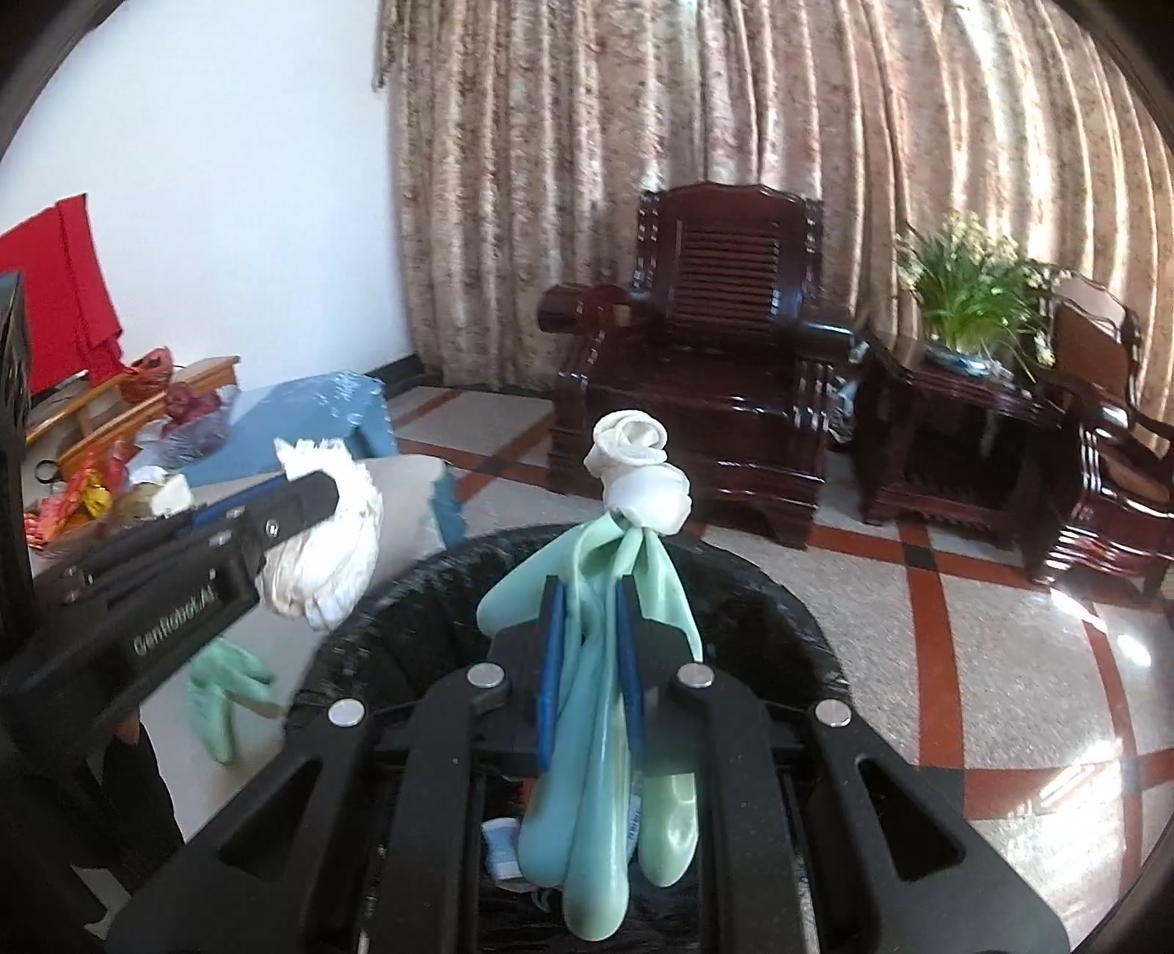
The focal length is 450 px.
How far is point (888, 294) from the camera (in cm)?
130.3
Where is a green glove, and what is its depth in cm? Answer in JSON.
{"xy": [226, 674], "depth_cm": 20.9}
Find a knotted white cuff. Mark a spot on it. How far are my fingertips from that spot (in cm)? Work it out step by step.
Where the fingertips would meet: at (593, 605), depth ≈ 12.9 cm
Knotted white cuff: at (646, 488), depth ≈ 15.3 cm
Ahead = object depth - fingertip depth = 15.3 - 12.9 = 2.4 cm
Right of the fingertips ≈ 1.8 cm
Down from the fingertips ≈ -3.4 cm
Distance = √(ahead² + right² + down²) = √(2.4² + 1.8² + (-3.4)²) = 4.5 cm
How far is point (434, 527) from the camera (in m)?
0.567
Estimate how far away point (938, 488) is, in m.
1.085
